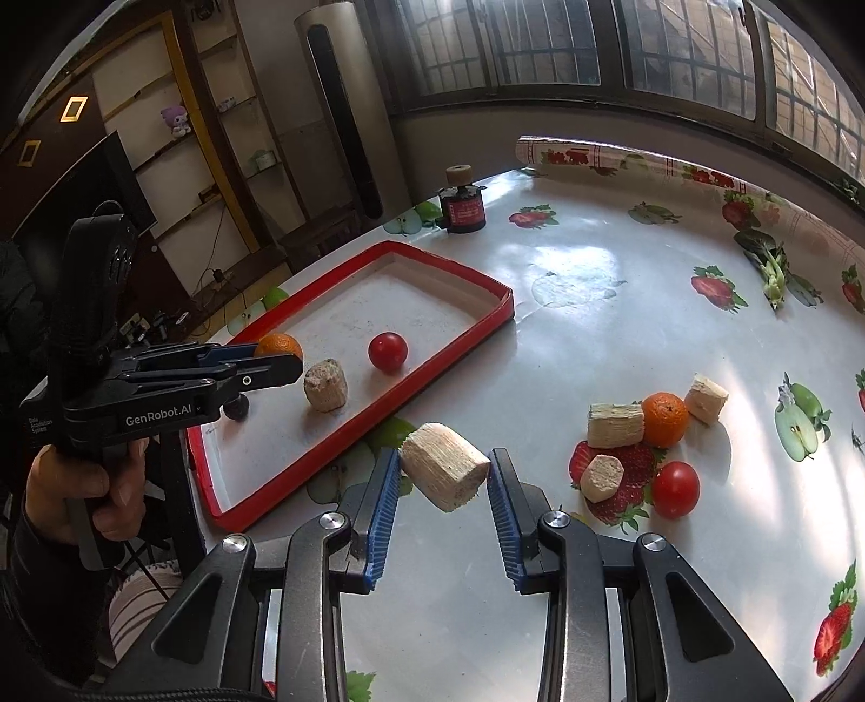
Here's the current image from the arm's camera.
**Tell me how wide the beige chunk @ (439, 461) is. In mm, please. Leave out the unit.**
32

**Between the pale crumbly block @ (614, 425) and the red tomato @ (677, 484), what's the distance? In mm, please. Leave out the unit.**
55

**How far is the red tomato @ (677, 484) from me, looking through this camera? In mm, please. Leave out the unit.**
144

